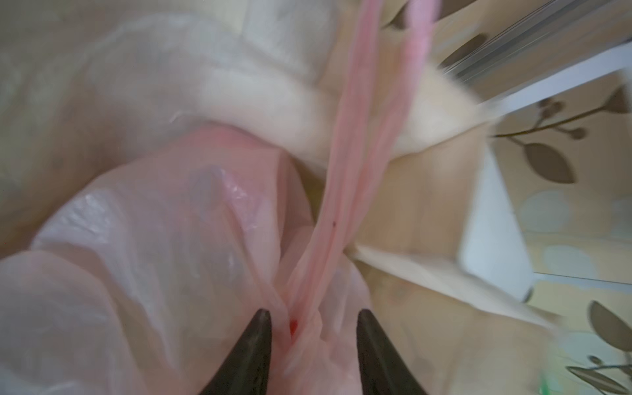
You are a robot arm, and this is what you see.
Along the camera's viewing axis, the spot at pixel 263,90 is 0.113 m out.
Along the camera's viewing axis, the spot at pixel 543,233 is 0.413 m out.
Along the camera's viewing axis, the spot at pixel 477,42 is 0.321 m out.
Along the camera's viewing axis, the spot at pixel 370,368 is 0.075 m out.
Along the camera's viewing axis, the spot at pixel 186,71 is 0.104 m out.
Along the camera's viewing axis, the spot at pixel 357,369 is 0.110 m out.
